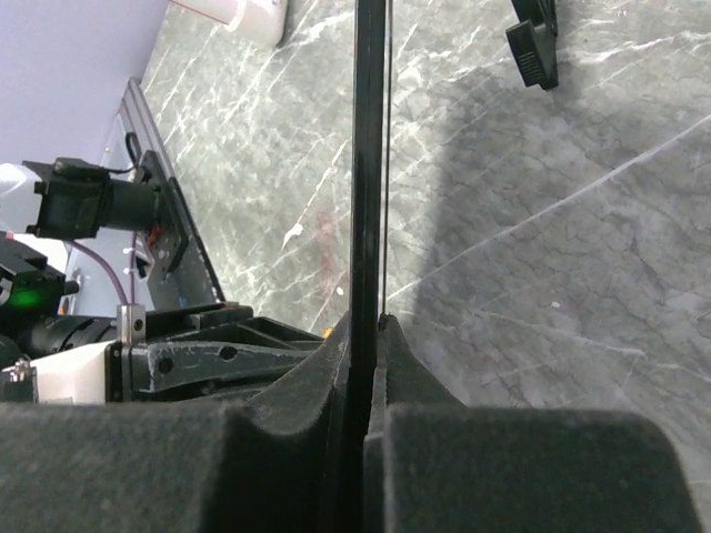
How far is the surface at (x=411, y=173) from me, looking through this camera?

Close to 12.8 inches.

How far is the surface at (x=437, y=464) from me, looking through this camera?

Close to 1.2 inches.

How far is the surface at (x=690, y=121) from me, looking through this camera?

Close to 8.0 inches.

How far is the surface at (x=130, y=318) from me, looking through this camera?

Close to 9.5 inches.

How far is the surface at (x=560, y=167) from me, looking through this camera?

Close to 9.7 inches.

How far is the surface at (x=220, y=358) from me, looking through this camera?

Close to 9.8 inches.

